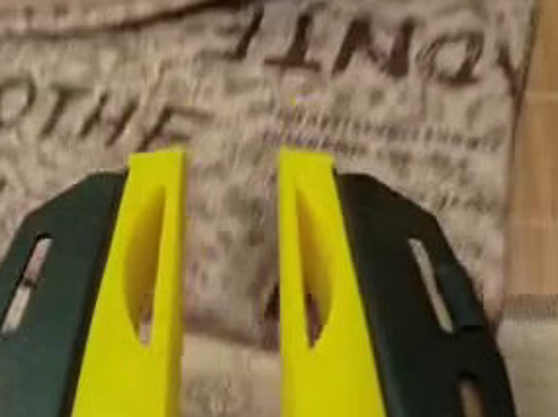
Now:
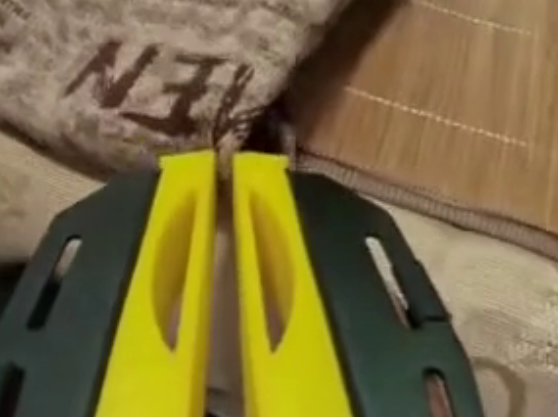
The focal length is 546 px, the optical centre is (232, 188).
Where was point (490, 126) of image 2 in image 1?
out of view
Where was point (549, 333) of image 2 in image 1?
out of view
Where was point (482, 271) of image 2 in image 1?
out of view
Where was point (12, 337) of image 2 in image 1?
on the gripper
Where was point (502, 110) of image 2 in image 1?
out of view
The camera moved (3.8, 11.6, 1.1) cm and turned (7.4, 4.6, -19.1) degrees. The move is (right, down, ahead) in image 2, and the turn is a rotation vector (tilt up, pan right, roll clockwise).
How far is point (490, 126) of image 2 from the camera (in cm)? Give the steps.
Match in image 1: out of view, so can't triangulate
Estimated depth ≈ 19.9 cm
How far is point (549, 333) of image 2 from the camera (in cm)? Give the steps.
Match in image 1: out of view, so can't triangulate
Estimated depth ≈ 17.5 cm
